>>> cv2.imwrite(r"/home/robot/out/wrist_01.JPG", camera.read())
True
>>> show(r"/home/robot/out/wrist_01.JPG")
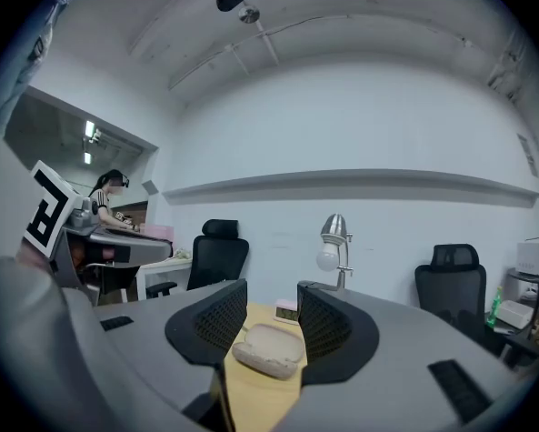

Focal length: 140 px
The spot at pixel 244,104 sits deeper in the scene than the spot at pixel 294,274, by 0.269 m.
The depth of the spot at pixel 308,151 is 0.860 m.
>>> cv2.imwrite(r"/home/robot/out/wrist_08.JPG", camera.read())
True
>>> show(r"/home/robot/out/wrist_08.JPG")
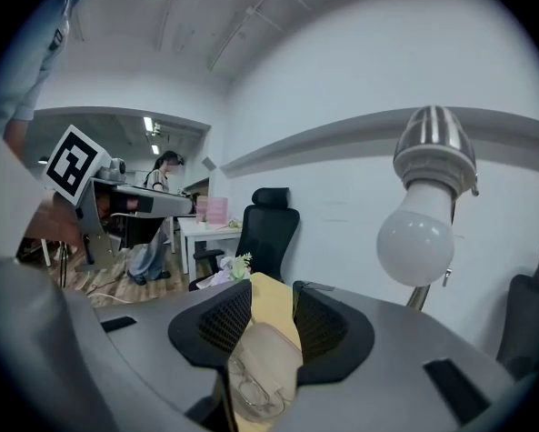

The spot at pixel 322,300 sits 0.074 m from the camera.
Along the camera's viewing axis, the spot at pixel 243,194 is 1.551 m out.
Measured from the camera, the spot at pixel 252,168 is 1.397 m away.
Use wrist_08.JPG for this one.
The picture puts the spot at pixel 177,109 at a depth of 1.363 m.
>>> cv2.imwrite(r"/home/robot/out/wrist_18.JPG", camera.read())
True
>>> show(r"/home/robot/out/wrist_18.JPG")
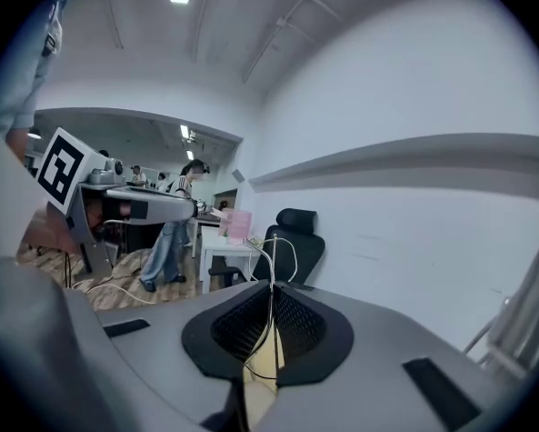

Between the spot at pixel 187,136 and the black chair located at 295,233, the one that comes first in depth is the black chair located at 295,233.
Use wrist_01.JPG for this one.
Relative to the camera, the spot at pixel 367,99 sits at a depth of 0.728 m.
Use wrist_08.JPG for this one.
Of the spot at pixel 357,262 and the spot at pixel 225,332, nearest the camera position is the spot at pixel 225,332.
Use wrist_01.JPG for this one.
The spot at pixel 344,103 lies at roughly 0.797 m from the camera.
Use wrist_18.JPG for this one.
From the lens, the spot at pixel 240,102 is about 1.746 m away.
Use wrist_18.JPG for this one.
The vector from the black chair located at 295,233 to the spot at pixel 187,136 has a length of 3.856 m.
